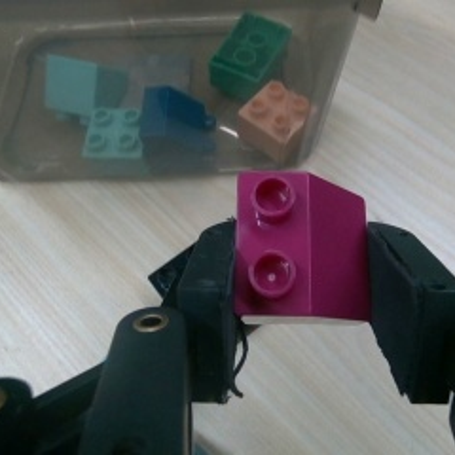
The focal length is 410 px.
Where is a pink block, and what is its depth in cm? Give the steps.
Pixel: (300, 218)
Opposite edges: (302, 173), (302, 321)
Apparent size = 321 - 173 = 148 px
Real size ≈ 3.2 cm
Distance from the camera = focal length · real size / apparent size = 410 · 3.2 / 148 = 8.9 cm
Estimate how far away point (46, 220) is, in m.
0.226
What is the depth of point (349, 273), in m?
0.095
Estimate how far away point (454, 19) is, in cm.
29.0
